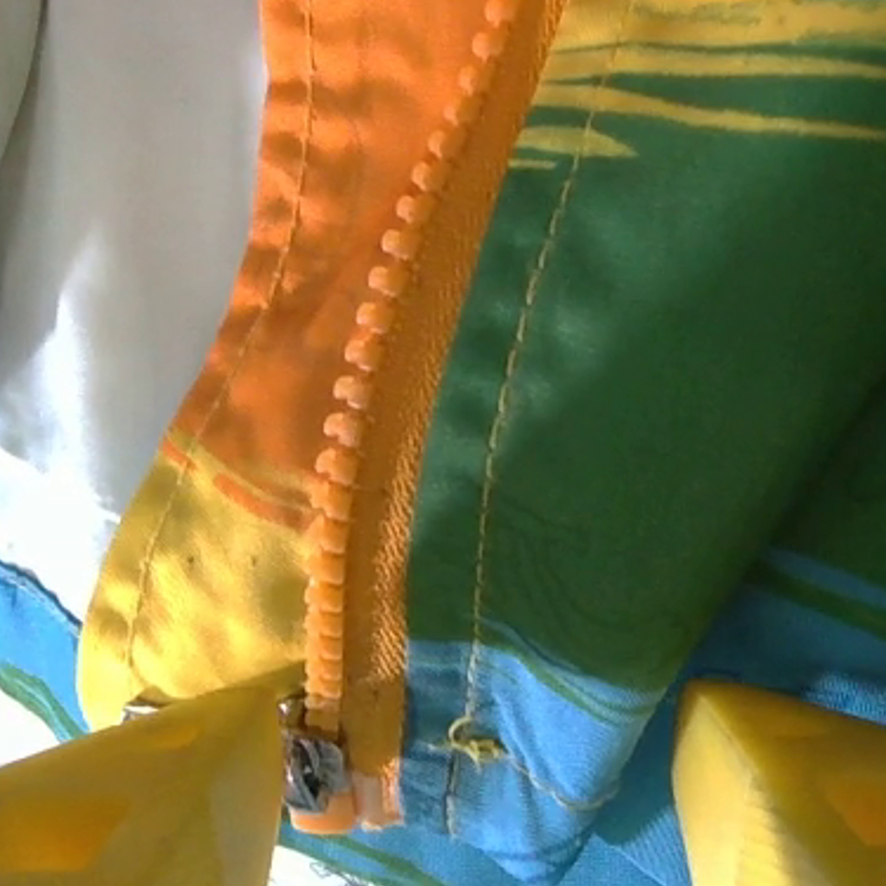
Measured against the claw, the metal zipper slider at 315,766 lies left.
